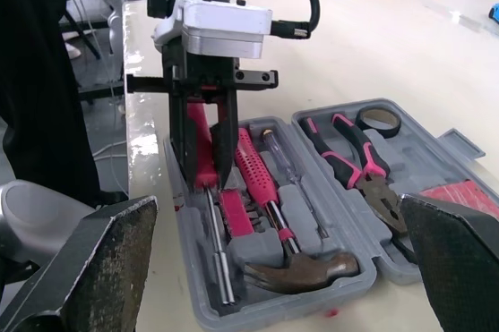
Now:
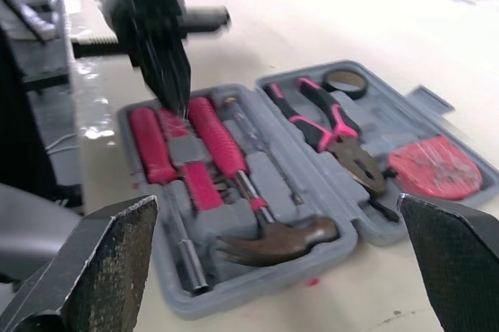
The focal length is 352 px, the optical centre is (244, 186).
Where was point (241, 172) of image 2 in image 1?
[272, 202]
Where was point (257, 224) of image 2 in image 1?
[283, 253]
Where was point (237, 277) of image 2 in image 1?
[262, 302]
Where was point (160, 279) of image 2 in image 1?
[192, 296]
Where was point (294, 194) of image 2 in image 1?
[320, 228]
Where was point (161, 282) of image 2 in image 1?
[193, 299]
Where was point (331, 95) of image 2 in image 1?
[364, 133]
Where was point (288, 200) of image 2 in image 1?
[314, 233]
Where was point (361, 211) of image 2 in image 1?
[383, 250]
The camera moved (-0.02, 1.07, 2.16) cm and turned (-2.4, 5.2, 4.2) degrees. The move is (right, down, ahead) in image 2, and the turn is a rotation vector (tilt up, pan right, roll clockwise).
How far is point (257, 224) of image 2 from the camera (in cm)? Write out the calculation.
In image 1: (283, 253)
Lens distortion: small
Corrected for the turn = (283, 253) rotated by (2.4, -5.2, -4.2) degrees = (255, 236)
Shift in y = 236 - 224 = 12 px
Pixels from centre = 236 - 186 = 50 px
Depth = (focal length · move down - pixels from centre · move ahead) / shift = (352 · 1.07 - 50 · 2.16) / 12 = (376.64 - 108) / 12 = 268.64 / 12 = 22.4 cm
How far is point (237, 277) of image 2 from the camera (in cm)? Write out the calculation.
In image 1: (262, 302)
Lens distortion: small
Corrected for the turn = (262, 302) rotated by (2.4, -5.2, -4.2) degrees = (238, 285)
Shift in y = 285 - 277 = 8 px, too small to triangulate
Depth by eye ≈ 19.8 cm
